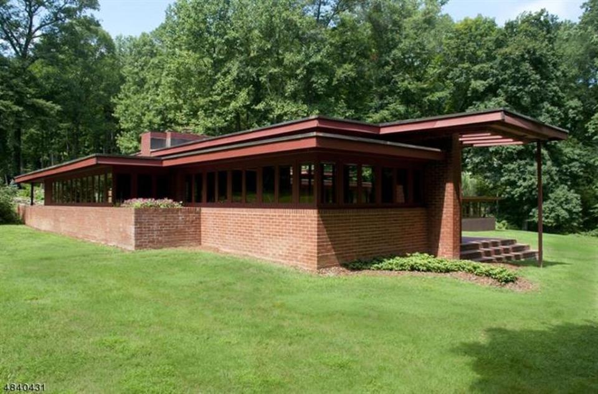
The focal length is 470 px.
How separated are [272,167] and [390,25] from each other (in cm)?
2396

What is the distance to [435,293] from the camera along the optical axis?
8.41 m

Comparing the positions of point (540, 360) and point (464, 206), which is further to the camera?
point (464, 206)

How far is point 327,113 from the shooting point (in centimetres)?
2794

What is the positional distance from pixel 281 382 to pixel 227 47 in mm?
28417

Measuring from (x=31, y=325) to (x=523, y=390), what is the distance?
560 cm

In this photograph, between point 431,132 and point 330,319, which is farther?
point 431,132

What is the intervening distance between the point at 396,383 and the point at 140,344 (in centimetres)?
278

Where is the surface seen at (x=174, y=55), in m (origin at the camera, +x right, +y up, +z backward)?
(-8.54, 9.70, -32.44)

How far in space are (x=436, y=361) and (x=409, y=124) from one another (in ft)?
25.4

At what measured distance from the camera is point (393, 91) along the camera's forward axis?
30641 mm

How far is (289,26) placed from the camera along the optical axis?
29.1 meters

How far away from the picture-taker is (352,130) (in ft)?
39.6

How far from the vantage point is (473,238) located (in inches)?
613

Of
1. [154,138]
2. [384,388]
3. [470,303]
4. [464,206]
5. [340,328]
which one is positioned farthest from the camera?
[464,206]

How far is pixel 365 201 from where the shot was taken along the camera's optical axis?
1151 cm

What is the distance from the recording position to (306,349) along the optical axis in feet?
17.3

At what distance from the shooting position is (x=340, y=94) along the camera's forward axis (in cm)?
3023

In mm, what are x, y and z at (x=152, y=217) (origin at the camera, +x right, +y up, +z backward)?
(-4082, -563, -13133)

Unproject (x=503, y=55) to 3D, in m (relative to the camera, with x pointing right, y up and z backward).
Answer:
(13.01, 8.97, -30.00)

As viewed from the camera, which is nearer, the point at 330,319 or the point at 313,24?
the point at 330,319

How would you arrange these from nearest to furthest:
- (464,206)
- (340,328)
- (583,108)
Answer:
1. (340,328)
2. (464,206)
3. (583,108)

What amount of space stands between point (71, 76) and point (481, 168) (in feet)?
113
